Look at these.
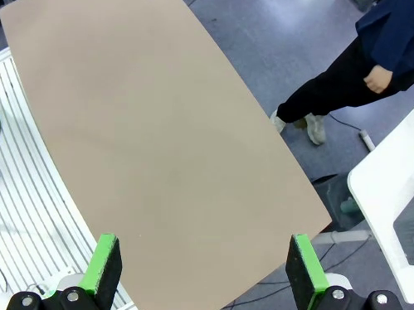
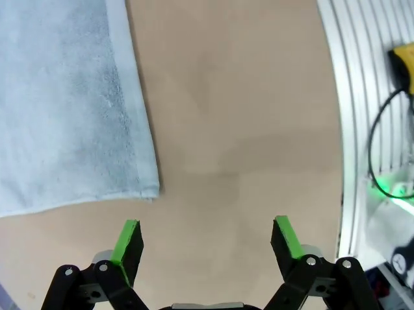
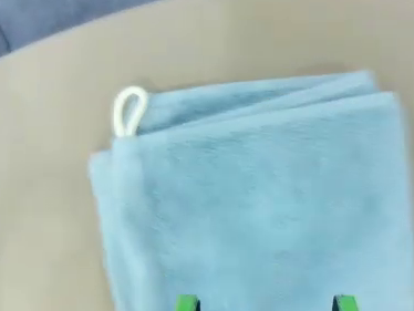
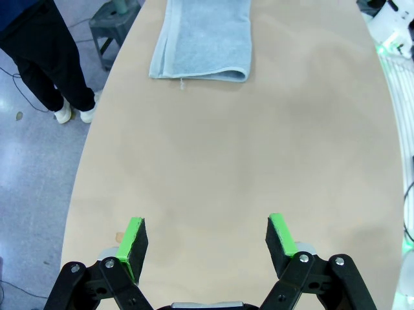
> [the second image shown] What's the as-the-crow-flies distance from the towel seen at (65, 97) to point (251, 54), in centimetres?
The towel seen at (65, 97) and point (251, 54) sit about 17.4 cm from each other.
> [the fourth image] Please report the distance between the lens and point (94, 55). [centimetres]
The camera depth at point (94, 55) is 152.1 cm.
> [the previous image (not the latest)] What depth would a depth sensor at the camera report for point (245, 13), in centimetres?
Seen from the camera, point (245, 13) lies at a depth of 23.8 cm.
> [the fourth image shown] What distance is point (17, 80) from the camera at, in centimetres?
Looking through the camera, point (17, 80) is about 149.3 cm away.
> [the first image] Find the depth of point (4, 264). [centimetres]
Measured from the camera, point (4, 264) is 72.2 cm away.
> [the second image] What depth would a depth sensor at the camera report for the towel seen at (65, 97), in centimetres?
From where the picture was taken, the towel seen at (65, 97) is about 19.2 cm away.
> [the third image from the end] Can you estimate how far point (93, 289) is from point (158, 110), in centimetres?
Going straight from point (158, 110) to point (93, 289) covers 14.9 cm.
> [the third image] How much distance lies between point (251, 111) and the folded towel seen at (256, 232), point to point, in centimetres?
Going straight from point (251, 111) to the folded towel seen at (256, 232) covers 7.2 cm.
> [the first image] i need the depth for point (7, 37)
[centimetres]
From the look of it, point (7, 37) is 78.0 cm from the camera.
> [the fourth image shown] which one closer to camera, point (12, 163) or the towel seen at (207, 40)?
Depth-wise, of point (12, 163) and the towel seen at (207, 40), the nearer is the towel seen at (207, 40).
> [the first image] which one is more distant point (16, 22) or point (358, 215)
Comparing how far point (16, 22) and point (358, 215) are from the camera, the farther is point (358, 215).
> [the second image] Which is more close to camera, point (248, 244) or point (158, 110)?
Checking point (248, 244) against point (158, 110), the one with less depth is point (158, 110).
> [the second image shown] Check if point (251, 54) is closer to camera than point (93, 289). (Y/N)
N
